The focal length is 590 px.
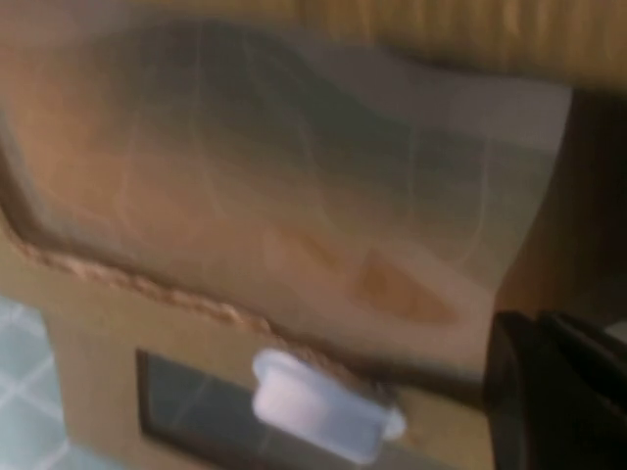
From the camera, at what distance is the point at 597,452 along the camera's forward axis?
72 millimetres

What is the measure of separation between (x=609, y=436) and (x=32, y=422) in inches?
12.90

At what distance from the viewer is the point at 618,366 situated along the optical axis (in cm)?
9.2

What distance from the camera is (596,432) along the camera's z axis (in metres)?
0.077

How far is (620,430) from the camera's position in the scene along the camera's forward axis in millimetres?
78

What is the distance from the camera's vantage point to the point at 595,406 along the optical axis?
83mm

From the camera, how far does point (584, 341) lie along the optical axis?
3.92 inches

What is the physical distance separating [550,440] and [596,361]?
0.024 m

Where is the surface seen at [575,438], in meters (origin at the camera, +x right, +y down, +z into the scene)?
(0.034, 0.025, 0.075)

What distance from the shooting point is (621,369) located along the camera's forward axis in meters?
0.091

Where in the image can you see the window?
(295, 187)

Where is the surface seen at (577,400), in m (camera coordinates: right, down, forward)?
(0.038, 0.022, 0.084)

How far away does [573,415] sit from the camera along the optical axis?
8.0cm
